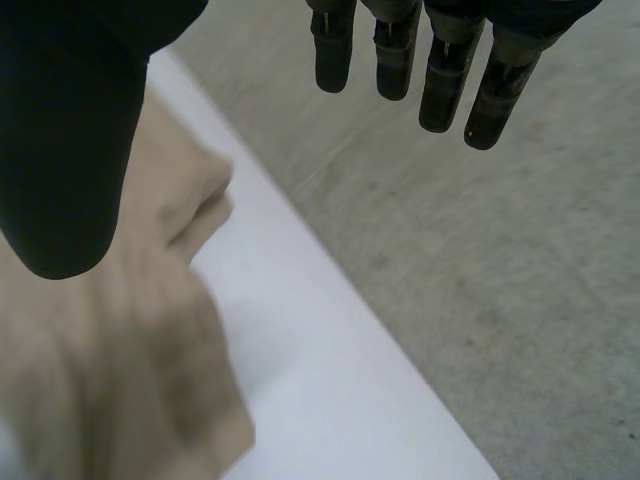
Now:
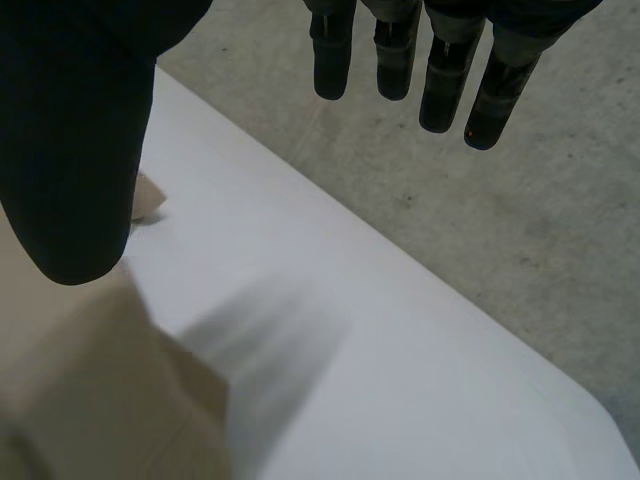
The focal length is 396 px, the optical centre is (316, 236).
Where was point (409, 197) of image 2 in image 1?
[383, 258]
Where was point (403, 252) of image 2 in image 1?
[366, 305]
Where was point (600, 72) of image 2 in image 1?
[569, 197]
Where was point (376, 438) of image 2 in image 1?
[266, 463]
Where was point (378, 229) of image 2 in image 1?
[350, 279]
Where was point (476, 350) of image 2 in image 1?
[398, 412]
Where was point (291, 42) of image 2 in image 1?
[316, 97]
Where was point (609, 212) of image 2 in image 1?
[552, 321]
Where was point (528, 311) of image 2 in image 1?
[463, 389]
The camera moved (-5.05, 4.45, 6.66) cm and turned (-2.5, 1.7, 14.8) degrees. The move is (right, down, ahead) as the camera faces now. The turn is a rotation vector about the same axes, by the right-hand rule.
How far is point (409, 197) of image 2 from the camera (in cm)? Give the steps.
Match in image 1: (383, 258)
Lens distortion: small
With the camera's turn undone = (383, 258) rotated by (2.5, -1.7, -14.8) degrees = (372, 225)
Shift in x = 372 - 409 = -37 px
Pixels from centre = 372 - 316 = 56 px
Depth = (focal length * move right - pixels from centre * move ahead) / shift = (396 * (-5.05) - 56 * 6.66) / (-37) = (-1999.8 - 372.96) / (-37) = -2372.76 / (-37) = 64.1 cm
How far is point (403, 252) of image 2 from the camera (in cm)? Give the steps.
Match in image 1: (366, 305)
Lens distortion: small
With the camera's turn undone = (366, 305) rotated by (2.5, -1.7, -14.8) degrees = (368, 274)
Shift in x = 368 - 403 = -35 px
Pixels from centre = 368 - 316 = 52 px
Depth = (focal length * move right - pixels from centre * move ahead) / shift = (396 * (-5.05) - 52 * 6.66) / (-35) = (-1999.8 - 346.32) / (-35) = -2346.12 / (-35) = 67.0 cm
